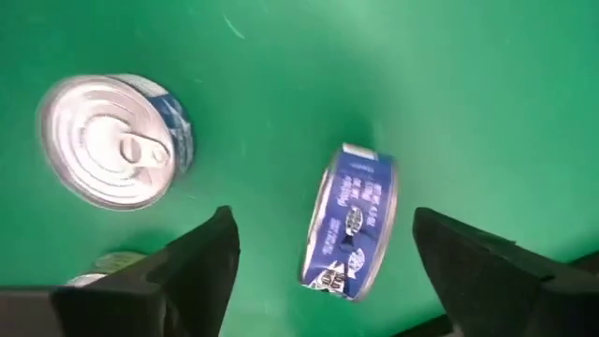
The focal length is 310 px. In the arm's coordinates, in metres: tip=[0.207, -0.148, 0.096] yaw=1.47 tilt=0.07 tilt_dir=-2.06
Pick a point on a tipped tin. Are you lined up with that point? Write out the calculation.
Tipped tin: at (348, 222)
Going straight down, the gripper lands at: (333, 209)
Offset right in the picture ≈ 0.005 m
Offset up in the picture ≈ -0.004 m
Picture right, in the arm's axes = (cos(yaw), sin(yaw)) = (cos(1.47), sin(1.47)) = (0.101, 0.995)
Picture up, in the arm's axes = (-sin(yaw), cos(yaw)) = (-0.995, 0.101)
Move = offset right * picture right + offset up * picture up = 0.005 * (0.101, 0.995) + (-0.004) * (-0.995, 0.101) = (0.004, 0.005) m
Target = tip + move = (0.207, -0.148) + (0.004, 0.005) = (0.211, -0.143) m
Length of the move = sqrt(0.004^2 + 0.005^2) = 0.006 m
Lined up (within 0.02 m)? 0.006 < 0.02, so yes
